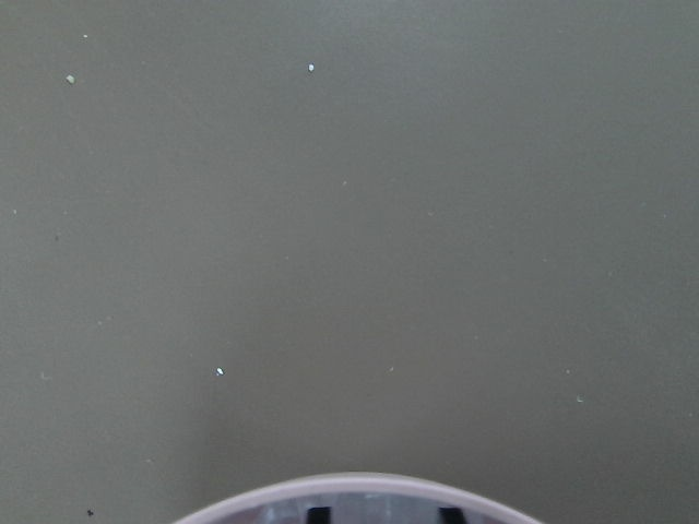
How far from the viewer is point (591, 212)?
235mm

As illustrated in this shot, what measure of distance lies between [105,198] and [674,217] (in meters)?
0.27

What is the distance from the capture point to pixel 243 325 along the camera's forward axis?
0.23 metres

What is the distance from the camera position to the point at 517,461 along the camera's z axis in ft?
0.72

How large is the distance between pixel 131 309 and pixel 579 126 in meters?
0.23

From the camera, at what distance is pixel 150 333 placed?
0.754ft

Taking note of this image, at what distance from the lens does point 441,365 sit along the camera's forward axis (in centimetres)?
22.6

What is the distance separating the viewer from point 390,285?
232mm

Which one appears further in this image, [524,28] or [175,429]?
[524,28]

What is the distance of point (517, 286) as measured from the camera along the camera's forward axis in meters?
0.23

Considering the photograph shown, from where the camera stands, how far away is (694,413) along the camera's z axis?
0.725 feet

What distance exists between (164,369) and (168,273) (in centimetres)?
4.3

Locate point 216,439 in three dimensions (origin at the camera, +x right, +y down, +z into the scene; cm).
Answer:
(-5.8, 7.7, 22.3)

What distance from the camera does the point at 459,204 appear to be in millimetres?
237

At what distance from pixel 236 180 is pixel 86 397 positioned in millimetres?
119

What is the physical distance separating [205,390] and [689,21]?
0.957ft

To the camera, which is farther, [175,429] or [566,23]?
[566,23]

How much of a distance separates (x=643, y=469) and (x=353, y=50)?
232mm

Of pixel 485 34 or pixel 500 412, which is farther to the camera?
pixel 485 34

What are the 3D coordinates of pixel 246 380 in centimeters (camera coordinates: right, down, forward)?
(-4.6, 5.1, 22.6)

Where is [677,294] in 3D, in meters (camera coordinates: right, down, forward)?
(0.148, 0.013, 0.229)
